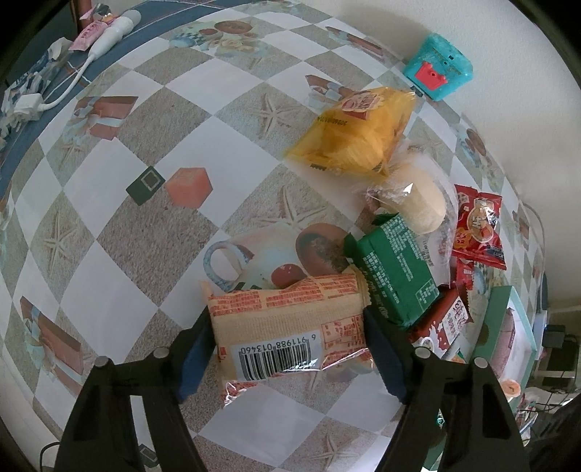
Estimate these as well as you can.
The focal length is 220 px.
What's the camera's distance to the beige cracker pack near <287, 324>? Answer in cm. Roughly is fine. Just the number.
10
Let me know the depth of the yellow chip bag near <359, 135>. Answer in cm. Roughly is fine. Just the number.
11
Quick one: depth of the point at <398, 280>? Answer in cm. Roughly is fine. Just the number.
13
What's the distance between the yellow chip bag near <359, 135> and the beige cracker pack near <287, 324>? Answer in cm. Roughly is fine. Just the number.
11
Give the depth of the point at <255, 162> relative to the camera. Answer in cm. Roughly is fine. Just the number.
14
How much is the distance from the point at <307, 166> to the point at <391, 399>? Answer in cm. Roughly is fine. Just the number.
19
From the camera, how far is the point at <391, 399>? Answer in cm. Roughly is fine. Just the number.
14
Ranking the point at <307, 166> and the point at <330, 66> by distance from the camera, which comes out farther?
point at <330, 66>
